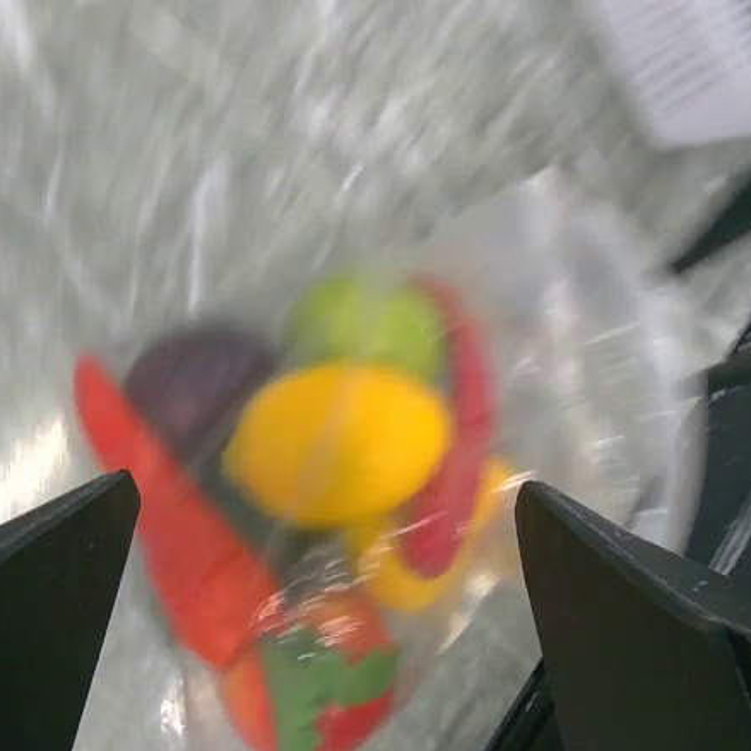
<question>How far does the hand have to reach forward to get level with the fake food at <334, 437>?</question>
<answer>7.7 centimeters</answer>
<question>Please estimate how far the bag at <575, 310> lies ahead of the gripper tips along its pointing axis.</question>
<answer>22.1 centimeters</answer>
<question>By how much, and which way, is the bag at <575, 310> off to the side of the gripper?</question>
<answer>right by 13.7 centimeters</answer>
